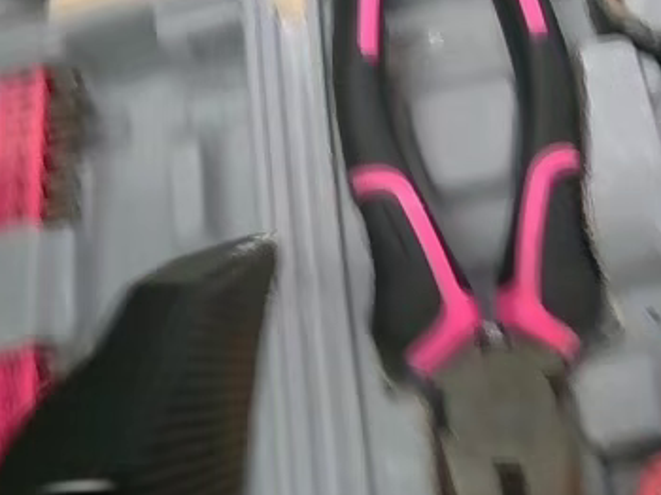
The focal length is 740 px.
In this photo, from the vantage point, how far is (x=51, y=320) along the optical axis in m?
0.191

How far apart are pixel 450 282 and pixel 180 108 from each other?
0.310ft

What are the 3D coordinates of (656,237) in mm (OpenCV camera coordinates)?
(68, -2, 146)

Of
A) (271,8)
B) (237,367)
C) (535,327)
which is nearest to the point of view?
(237,367)

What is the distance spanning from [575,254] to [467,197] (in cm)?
3.2

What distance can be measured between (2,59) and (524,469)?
18.1cm

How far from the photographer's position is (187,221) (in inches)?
7.52

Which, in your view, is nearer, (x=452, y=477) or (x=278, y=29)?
(x=452, y=477)

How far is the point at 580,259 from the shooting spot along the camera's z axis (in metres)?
0.146

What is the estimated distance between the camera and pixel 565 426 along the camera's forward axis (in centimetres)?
14.1

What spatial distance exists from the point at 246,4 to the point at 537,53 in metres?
0.077

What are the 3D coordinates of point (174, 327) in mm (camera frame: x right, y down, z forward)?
(-14, 7, 73)

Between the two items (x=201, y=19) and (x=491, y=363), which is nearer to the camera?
(x=491, y=363)

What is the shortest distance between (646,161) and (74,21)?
0.161 metres

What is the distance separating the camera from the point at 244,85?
19.8cm

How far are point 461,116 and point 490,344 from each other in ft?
0.188

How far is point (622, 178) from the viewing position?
153 mm

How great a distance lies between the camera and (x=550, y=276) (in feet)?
0.477

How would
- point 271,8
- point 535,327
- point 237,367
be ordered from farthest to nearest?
1. point 271,8
2. point 535,327
3. point 237,367

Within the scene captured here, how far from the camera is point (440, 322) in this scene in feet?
0.499

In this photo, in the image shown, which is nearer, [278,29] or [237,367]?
[237,367]

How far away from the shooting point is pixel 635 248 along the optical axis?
0.482 feet

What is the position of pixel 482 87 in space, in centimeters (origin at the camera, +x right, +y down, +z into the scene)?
(3.7, -3.9, 17.5)
